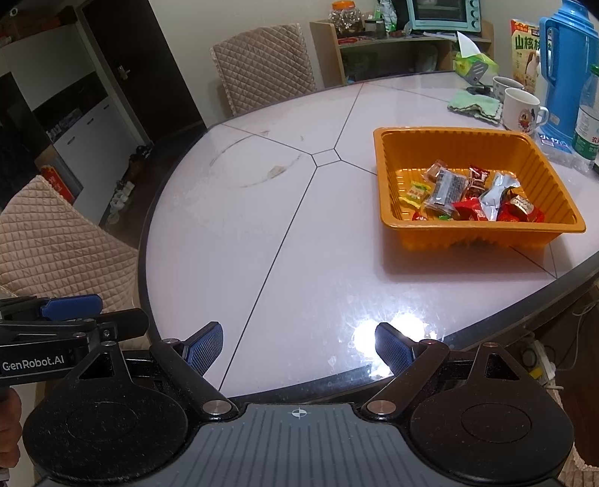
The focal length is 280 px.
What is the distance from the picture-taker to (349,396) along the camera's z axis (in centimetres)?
24.3

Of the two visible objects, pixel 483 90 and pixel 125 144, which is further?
pixel 125 144

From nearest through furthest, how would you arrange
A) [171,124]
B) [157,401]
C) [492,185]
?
1. [157,401]
2. [492,185]
3. [171,124]

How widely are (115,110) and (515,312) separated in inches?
136.34

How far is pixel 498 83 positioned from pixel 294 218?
0.612m

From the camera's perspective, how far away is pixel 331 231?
38.1cm

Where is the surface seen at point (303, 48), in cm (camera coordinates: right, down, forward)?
(2.0, -92.3, 109.2)

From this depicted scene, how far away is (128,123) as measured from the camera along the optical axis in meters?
2.571

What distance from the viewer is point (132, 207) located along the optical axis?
81.11 inches

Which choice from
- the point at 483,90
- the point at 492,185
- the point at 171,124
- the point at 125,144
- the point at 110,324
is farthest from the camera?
the point at 171,124

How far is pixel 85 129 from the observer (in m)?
1.857

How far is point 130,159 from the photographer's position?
255.2 centimetres

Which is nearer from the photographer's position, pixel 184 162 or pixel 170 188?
pixel 170 188

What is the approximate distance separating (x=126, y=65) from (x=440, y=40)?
300.0 cm

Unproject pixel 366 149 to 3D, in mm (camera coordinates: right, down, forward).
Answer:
(123, -175, 490)

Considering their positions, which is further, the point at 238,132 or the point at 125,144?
the point at 125,144

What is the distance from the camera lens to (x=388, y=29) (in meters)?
1.084

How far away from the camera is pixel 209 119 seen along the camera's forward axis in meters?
1.510

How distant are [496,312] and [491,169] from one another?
260 mm

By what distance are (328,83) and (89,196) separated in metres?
2.046

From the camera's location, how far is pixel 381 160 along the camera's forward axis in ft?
1.148

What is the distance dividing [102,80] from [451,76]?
10.625 ft

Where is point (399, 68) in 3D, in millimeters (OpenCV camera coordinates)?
(589, -1055, 1364)
